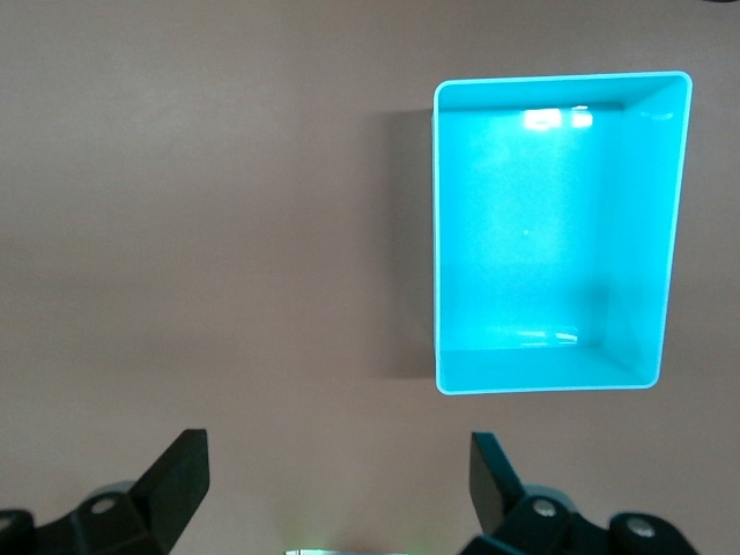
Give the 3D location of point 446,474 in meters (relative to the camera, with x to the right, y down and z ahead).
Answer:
(0.103, 0.272, 0.621)

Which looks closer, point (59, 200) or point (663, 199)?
point (663, 199)

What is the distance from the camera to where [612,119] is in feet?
1.69

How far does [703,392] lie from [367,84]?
583 millimetres

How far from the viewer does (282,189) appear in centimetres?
54.0

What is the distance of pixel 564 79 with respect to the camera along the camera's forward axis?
41.1 cm

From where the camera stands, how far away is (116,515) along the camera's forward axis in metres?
0.10

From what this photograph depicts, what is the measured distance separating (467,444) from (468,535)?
0.489ft

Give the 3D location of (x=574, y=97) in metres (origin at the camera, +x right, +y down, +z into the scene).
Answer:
(0.217, -0.196, 0.478)

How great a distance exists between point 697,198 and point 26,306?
33.54 inches

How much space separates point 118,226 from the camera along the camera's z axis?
552 millimetres

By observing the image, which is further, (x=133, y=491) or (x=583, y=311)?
(x=583, y=311)

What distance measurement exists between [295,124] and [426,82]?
0.16 m

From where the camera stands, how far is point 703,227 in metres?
0.54

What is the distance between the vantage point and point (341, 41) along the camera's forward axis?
50.2 cm

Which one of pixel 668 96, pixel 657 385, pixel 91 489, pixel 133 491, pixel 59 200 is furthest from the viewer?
pixel 91 489

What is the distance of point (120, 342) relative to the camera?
58.6 cm

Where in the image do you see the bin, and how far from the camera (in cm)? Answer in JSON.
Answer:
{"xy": [544, 382], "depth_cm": 49.0}
